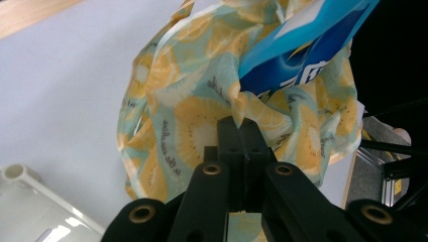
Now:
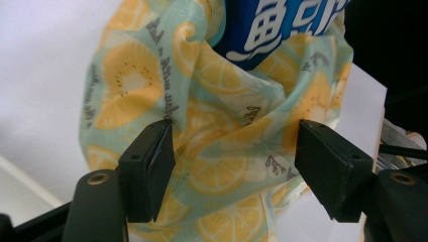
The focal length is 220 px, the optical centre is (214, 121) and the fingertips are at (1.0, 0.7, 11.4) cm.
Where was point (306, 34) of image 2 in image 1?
[282, 118]
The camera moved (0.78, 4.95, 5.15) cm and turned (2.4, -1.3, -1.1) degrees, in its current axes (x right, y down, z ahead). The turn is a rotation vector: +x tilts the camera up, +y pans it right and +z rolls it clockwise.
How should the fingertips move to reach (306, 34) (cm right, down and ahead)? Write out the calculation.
Match in image 1: (282, 118)
Lens distortion: small
Without the rotation = (282, 118) rotated by (-2.4, 1.3, 1.1) degrees = (287, 129)
Shift in y = 129 − 34 = 95 px
Pixels from centre = 129 − 121 = 8 px
Depth = (focal length × move down − pixels from centre × move ahead) ÷ shift = (220 × 4.95 − 8 × 5.15) ÷ 95 = (1089 − 41.2) ÷ 95 = 1047.8 ÷ 95 = 11.0 cm
Right of the camera = (x − centre x) × depth ÷ focal length = (306 − 214) × 11.0 ÷ 220 = 4.6 cm
Down from the camera = (y − centre y) × depth ÷ focal length = (34 − 121) × 11.0 ÷ 220 = -4.3 cm
Offset = (right, down, depth) − fingertips = (4.6, -4.3, 11.0) − (1.0, 0.7, 11.4) = (3.6, -5.0, -0.4) cm
Between the fingers? no
